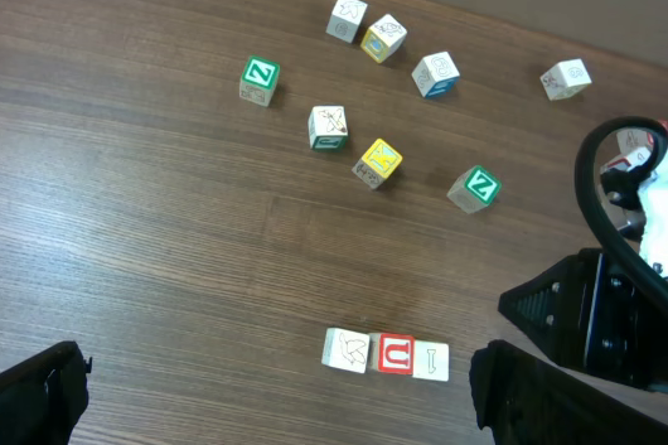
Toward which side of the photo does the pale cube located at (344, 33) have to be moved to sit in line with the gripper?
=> Left
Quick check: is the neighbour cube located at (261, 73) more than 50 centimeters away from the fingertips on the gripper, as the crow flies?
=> Nope
